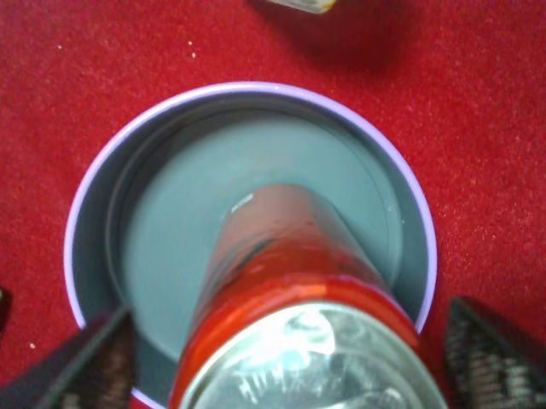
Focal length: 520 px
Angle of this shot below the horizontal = 77°
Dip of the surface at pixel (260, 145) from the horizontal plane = 3°
